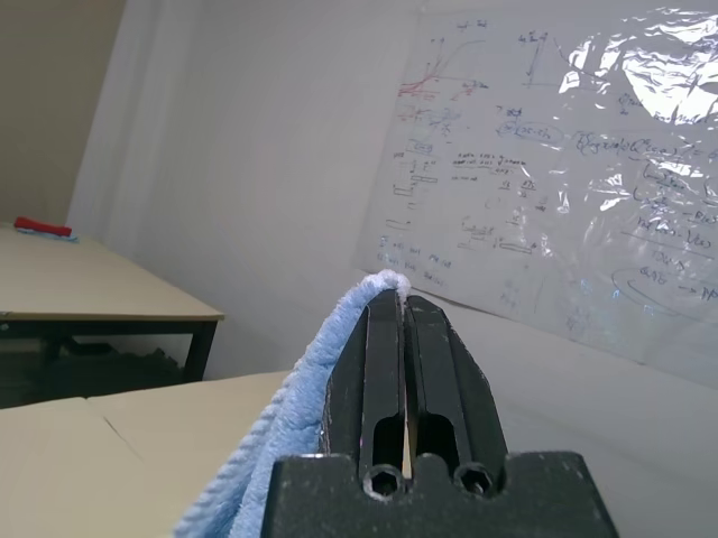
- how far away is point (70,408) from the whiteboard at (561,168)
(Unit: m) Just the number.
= 1.28
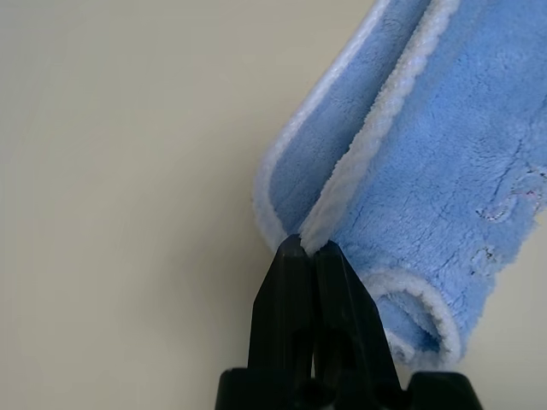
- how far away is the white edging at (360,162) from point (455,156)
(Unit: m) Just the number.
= 0.05
